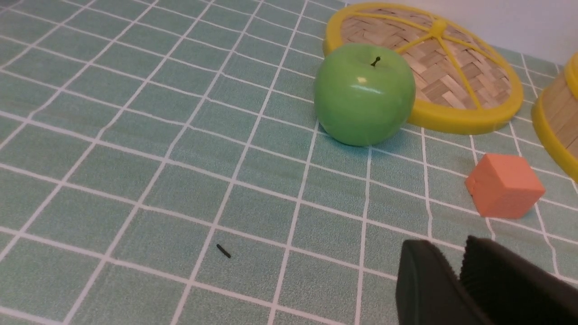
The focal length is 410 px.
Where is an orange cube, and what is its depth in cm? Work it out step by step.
Location: (505, 185)
Endpoints: (483, 155), (522, 216)
Size in the image = √((522 − 483)² + (216 − 155)²) = 72 px
Physical size ≈ 5.6 cm
Distance from the camera = focal length × physical size ÷ size in the image = 410 × 5.6 ÷ 72 = 31.9 cm
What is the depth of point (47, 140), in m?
0.272
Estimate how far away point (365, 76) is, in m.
0.290
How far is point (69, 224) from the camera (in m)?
0.234
